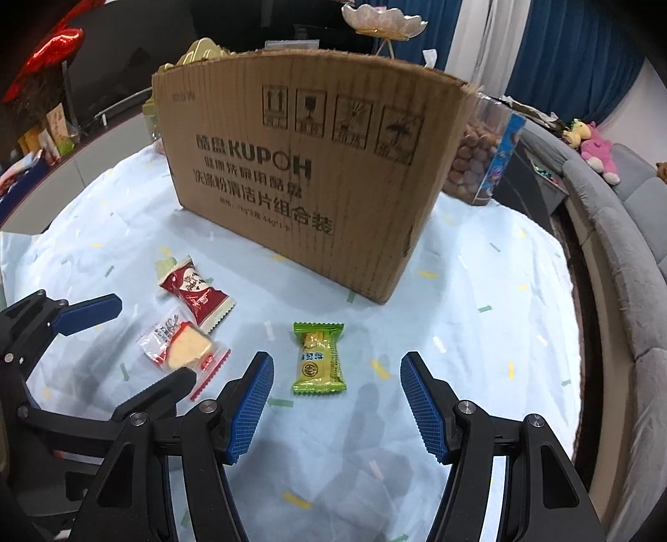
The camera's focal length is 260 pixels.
1. Is the distance from the camera to the spot at pixel (x=343, y=112) greater than the distance to the spot at pixel (x=362, y=176)? Yes or no?
No
2. Estimate how far from the lens the spot at pixel (x=370, y=447) is.
12.7 cm
3. what depth is the spot at pixel (x=377, y=91) at
8.0 cm
4. Determine whether the spot at pixel (x=184, y=98) is positioned farther from the camera than the spot at pixel (x=538, y=237). Yes or no?
No
5. Estimate the true distance between the spot at pixel (x=377, y=91) and the spot at pixel (x=262, y=426).
17.7 cm
6. How much distance separates the camera from the spot at pixel (x=262, y=426)?
12.9 cm
